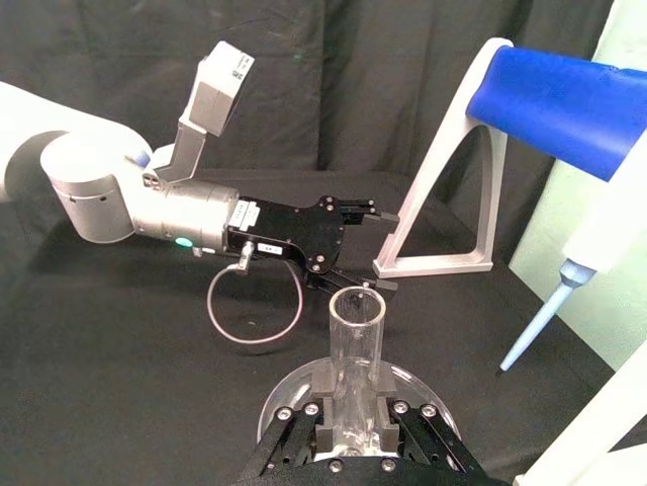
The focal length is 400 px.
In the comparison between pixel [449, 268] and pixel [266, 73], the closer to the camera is pixel [449, 268].
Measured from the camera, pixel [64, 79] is 25.6in away.
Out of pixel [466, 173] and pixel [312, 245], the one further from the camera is pixel [466, 173].
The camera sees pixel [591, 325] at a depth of 29.9in.
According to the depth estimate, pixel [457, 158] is 32.9in from the camera.
